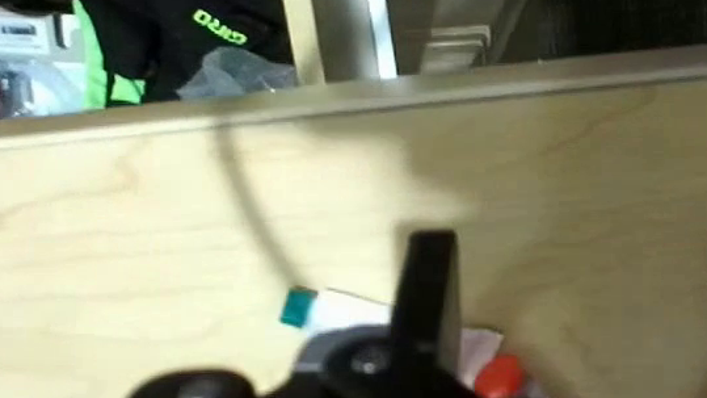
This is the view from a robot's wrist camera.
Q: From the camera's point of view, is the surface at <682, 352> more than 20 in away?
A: nope
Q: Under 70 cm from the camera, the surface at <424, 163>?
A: yep
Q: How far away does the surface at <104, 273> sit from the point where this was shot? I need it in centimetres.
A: 33.4 cm
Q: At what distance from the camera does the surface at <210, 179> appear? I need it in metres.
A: 0.311 m
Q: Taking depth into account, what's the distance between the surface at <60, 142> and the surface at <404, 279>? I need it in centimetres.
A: 20.4 cm
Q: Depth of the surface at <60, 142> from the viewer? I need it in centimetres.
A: 31.8 cm
